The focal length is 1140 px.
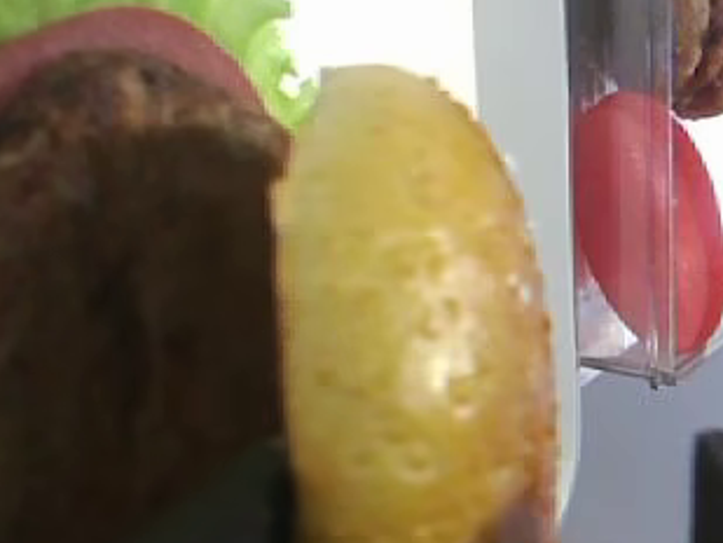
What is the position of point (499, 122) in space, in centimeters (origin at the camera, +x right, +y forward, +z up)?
(3.7, 30.7, 4.0)

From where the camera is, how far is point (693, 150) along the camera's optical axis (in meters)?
0.317

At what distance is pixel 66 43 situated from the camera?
0.144 meters

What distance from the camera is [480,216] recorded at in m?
0.111

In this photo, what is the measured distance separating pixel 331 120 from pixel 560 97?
19.6 centimetres

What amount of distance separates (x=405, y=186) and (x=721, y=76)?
0.856ft

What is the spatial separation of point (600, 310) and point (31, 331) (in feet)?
0.715

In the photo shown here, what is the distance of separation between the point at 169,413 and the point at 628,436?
159.3 cm

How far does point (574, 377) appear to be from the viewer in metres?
0.314

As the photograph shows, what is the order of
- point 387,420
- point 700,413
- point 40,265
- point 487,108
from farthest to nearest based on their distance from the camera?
point 700,413, point 487,108, point 40,265, point 387,420

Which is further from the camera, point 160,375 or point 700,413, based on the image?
point 700,413

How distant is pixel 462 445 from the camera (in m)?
0.103

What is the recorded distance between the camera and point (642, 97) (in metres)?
0.307

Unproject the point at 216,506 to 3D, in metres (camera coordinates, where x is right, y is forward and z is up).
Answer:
(-0.012, 0.101, -0.020)

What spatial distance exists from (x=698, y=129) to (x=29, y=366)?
300mm

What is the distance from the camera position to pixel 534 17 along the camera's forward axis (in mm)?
298

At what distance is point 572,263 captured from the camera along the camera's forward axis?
311mm

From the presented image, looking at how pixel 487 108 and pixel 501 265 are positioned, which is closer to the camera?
pixel 501 265

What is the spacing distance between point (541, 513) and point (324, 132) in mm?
44

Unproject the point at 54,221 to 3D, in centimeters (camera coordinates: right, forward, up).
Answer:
(-3.3, 12.9, 0.5)

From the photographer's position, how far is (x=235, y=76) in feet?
0.566

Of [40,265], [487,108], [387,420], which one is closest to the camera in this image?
[387,420]
